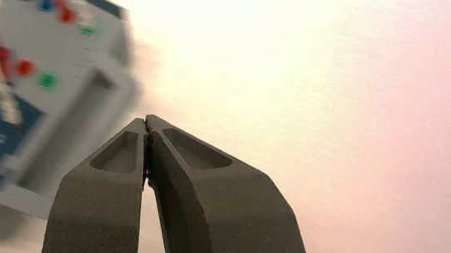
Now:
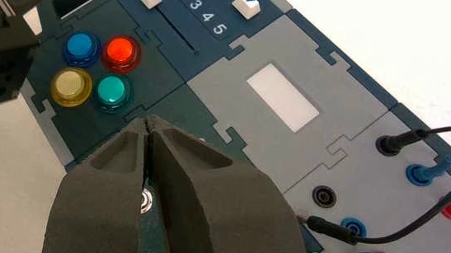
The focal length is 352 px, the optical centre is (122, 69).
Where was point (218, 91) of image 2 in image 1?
out of view
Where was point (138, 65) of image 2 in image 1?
out of view
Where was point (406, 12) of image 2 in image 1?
out of view
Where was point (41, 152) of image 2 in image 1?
out of view
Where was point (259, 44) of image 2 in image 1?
out of view
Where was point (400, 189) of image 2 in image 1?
[36, 18]
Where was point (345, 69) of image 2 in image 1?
out of view
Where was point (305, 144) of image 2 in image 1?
out of view
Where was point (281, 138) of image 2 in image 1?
out of view
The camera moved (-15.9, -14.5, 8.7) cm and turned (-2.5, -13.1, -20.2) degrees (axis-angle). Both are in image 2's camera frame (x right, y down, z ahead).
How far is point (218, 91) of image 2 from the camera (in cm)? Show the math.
Same point in image 1: out of view, so can't triangulate
Depth by eye ≈ 26.1 cm
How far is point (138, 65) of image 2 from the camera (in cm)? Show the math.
Same point in image 1: out of view, so can't triangulate
Depth by eye ≈ 27.9 cm
